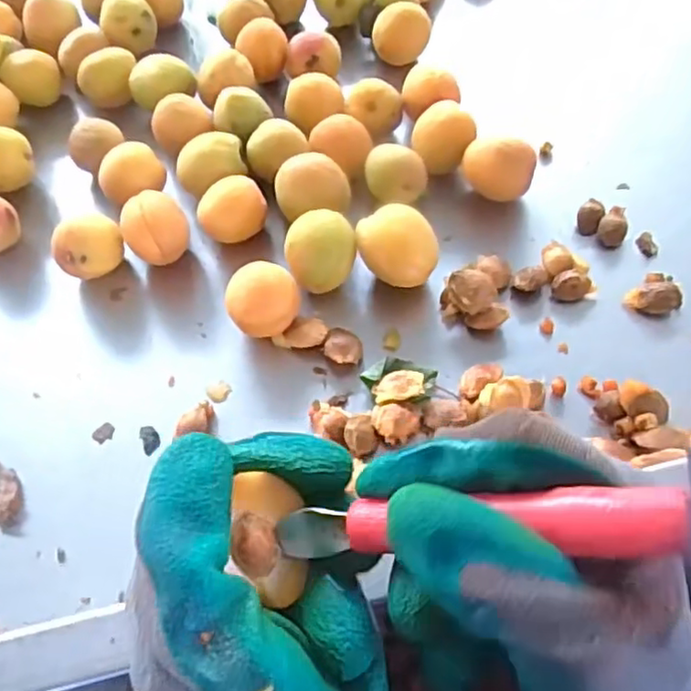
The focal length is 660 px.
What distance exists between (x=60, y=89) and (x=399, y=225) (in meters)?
0.315

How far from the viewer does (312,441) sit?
22.3 cm

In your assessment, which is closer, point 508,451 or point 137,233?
point 508,451

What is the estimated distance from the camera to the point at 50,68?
0.502 metres

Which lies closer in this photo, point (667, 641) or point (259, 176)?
point (667, 641)

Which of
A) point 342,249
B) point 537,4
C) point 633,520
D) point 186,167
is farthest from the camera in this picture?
point 537,4

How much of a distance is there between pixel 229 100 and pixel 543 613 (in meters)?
0.390

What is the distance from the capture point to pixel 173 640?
0.172 metres

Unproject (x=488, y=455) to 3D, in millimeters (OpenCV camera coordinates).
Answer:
(39, 30, 181)

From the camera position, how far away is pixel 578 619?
0.529ft

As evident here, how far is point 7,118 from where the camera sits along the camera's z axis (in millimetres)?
489

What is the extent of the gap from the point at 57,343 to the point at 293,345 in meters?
0.182

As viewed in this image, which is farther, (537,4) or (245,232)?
(537,4)

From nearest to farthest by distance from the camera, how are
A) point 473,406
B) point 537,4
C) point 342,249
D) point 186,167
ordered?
point 473,406 → point 342,249 → point 186,167 → point 537,4

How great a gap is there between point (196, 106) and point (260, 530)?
34.0 cm

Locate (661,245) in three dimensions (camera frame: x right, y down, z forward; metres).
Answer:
(0.204, -0.065, 0.425)

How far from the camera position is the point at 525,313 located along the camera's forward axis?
40.6 cm

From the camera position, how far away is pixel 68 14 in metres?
0.542

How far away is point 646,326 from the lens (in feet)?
1.294

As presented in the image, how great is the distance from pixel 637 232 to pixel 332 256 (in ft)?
0.660

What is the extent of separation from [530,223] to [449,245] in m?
0.060

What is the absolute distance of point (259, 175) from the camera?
0.446 metres

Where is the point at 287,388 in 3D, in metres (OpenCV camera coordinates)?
(-0.036, 0.027, 0.407)
